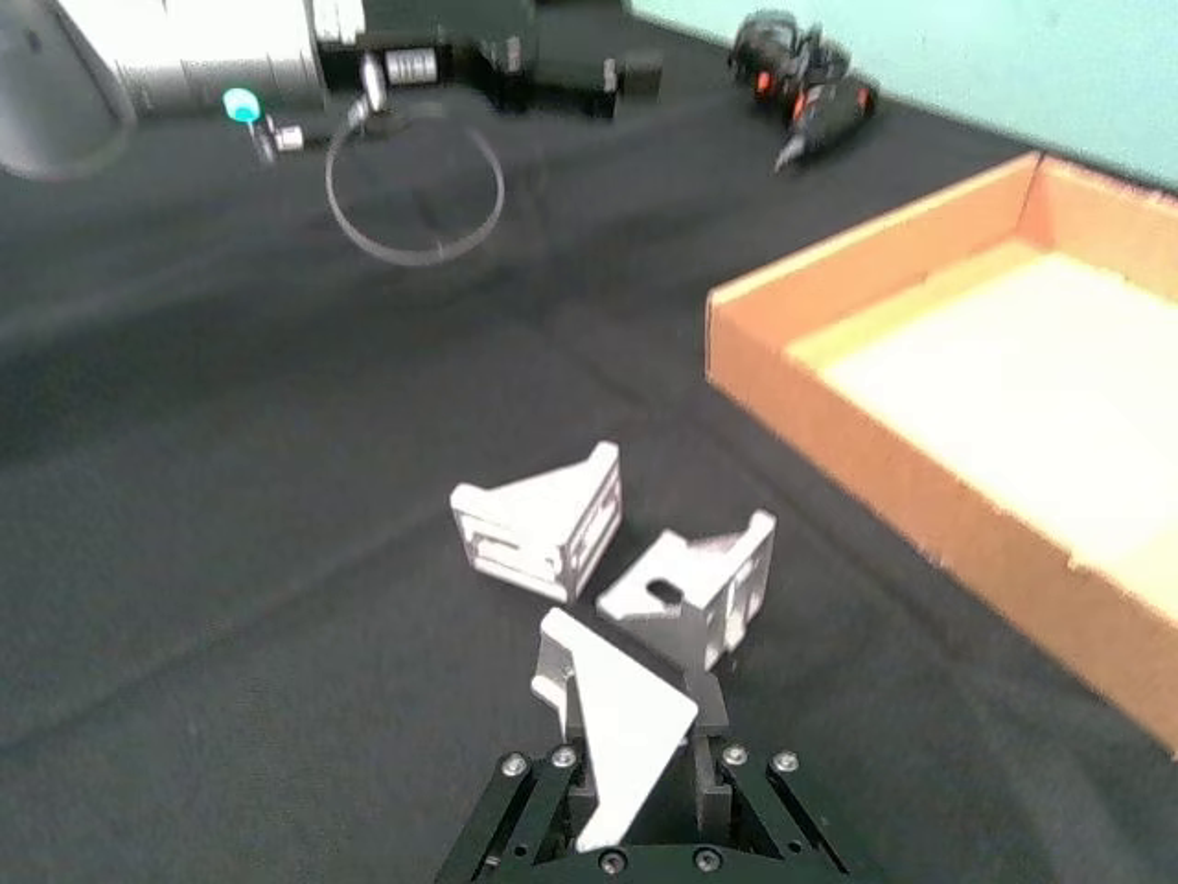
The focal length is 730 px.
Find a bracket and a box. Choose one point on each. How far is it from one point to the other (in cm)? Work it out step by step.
Bracket: pixel (538, 533), depth ≈ 21.1 cm
Box: pixel (967, 354), depth ≈ 30.7 cm
Difference in the image plane ≈ 18.7 cm
Depth difference = 30.7 − 21.1 = 9.6 cm
Distance = √(difference in the image plane² + depth difference²) = √(18.7² + 9.6²) = 21.0 cm
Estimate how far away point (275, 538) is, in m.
0.262
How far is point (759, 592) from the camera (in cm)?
21.5
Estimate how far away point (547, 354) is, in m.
0.329
